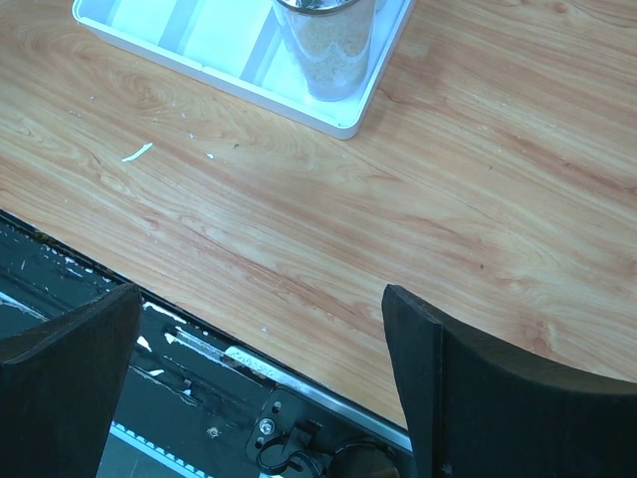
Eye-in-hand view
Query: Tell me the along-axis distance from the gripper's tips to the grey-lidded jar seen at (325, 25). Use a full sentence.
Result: The grey-lidded jar seen at (325, 25) lies ahead of the gripper tips, along the gripper axis, by 16.4 centimetres.
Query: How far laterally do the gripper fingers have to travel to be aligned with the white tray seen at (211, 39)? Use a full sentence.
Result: Lining my fingers up with the white tray seen at (211, 39) takes a sideways move of 5.5 centimetres left.
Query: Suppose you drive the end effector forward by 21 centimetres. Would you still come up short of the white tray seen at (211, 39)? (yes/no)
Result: yes
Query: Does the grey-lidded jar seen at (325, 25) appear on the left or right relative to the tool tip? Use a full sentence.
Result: From the hand's current position, the grey-lidded jar seen at (325, 25) is to the right.
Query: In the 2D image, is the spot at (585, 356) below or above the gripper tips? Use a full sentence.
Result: In the 2D image, the spot at (585, 356) is below the gripper tips.
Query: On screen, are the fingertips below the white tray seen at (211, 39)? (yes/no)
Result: Yes.
